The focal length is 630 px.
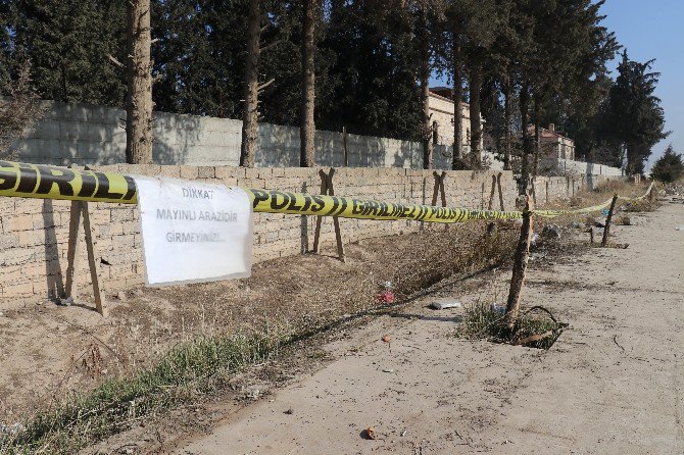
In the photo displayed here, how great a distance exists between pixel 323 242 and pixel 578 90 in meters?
29.5

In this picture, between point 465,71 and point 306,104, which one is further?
point 465,71

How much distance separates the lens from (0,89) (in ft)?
60.1

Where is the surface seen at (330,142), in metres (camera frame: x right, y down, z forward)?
(-0.42, -3.04, 22.58)

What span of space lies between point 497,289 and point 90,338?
15.8 feet

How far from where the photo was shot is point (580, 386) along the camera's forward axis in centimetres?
412

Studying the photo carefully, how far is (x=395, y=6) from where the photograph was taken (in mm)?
18250

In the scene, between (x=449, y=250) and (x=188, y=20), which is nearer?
(x=449, y=250)

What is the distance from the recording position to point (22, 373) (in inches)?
258

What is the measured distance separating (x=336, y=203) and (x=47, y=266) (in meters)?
4.57

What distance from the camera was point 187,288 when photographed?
940 cm

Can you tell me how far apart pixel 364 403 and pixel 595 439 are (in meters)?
1.27

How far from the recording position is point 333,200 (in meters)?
5.01

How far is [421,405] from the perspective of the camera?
12.3ft

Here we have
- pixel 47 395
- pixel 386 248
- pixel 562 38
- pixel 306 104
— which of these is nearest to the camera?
pixel 47 395

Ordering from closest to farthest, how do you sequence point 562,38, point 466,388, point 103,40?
point 466,388, point 103,40, point 562,38

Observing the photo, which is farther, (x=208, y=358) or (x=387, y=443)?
(x=208, y=358)

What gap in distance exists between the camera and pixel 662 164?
218ft

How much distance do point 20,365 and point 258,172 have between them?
5483 mm

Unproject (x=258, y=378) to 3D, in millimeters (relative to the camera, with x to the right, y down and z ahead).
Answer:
(-540, 985, 4117)

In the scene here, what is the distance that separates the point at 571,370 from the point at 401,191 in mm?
11522

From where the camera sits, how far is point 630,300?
23.4ft

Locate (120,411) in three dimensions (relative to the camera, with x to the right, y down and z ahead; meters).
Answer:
(-1.31, 1.09, 3.77)
